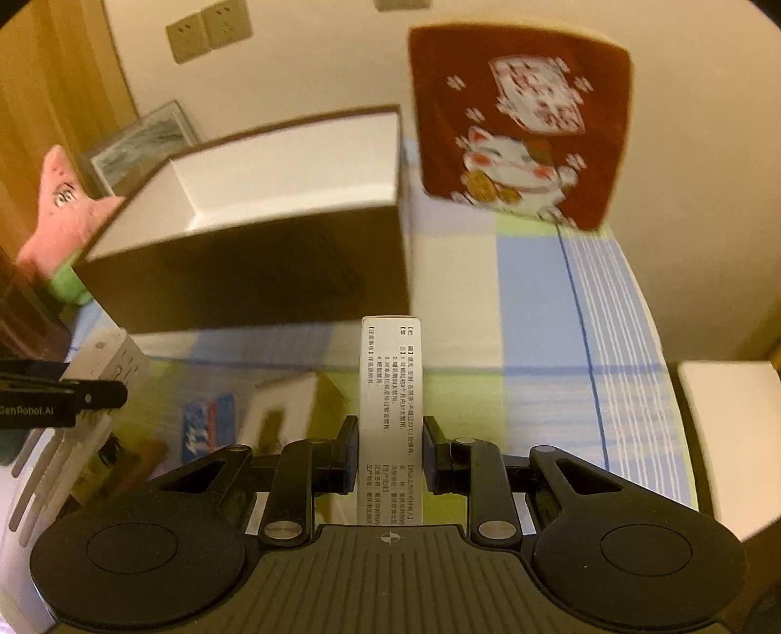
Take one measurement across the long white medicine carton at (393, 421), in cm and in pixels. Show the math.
Actual span ≈ 2.3 cm
Edges: (359, 421), (422, 421)
Span in pixels = 422 - 359 = 63 px
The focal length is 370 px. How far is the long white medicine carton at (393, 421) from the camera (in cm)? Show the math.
Distance = focal length · actual span / span in pixels = 370 · 2.3 / 63 = 13.5 cm
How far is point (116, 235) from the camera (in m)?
0.328
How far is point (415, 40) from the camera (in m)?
0.281
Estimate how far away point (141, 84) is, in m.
0.463
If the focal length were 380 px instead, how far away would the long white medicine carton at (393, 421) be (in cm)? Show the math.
Distance = focal length · actual span / span in pixels = 380 · 2.3 / 63 = 13.9 cm
